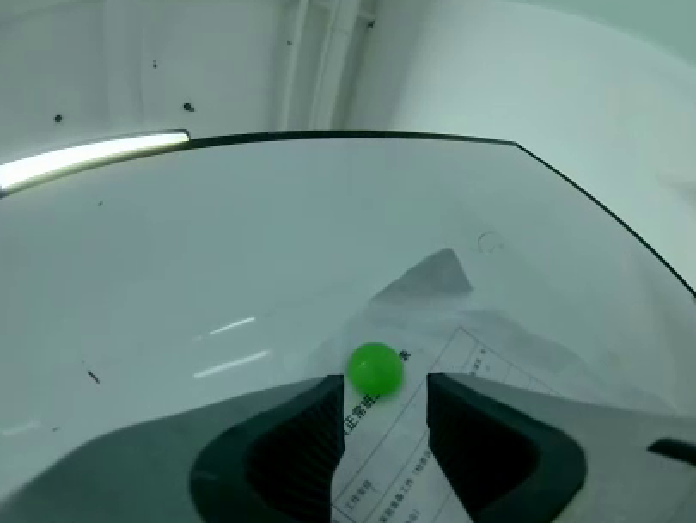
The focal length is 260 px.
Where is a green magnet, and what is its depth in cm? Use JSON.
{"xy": [375, 367], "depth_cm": 13.4}
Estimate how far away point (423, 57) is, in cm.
143.3
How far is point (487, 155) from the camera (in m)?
0.479
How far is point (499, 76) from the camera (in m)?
1.098
